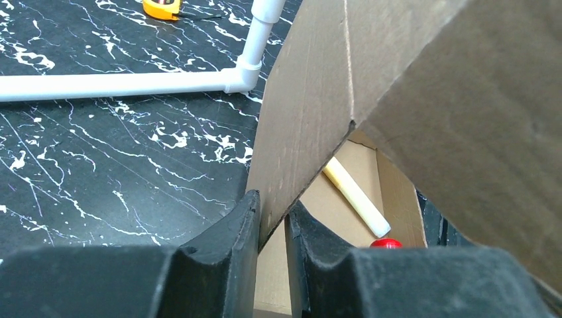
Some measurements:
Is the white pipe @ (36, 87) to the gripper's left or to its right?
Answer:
left
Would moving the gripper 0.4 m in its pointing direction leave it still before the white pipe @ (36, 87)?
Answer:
no
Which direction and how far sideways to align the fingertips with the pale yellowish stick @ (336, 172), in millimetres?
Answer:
right by 76 mm
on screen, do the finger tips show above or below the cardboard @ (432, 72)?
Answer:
below
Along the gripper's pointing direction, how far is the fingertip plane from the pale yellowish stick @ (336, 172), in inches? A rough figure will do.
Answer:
5 in
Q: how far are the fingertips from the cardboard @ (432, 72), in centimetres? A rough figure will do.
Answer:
10 cm
